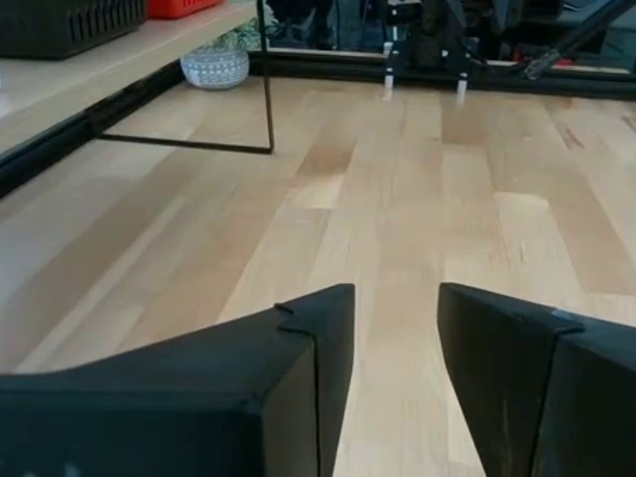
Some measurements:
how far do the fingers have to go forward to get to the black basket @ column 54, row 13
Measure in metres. 0.130 m
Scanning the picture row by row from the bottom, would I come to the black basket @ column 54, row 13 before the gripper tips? no
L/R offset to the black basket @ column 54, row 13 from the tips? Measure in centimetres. 14.9 cm to the left
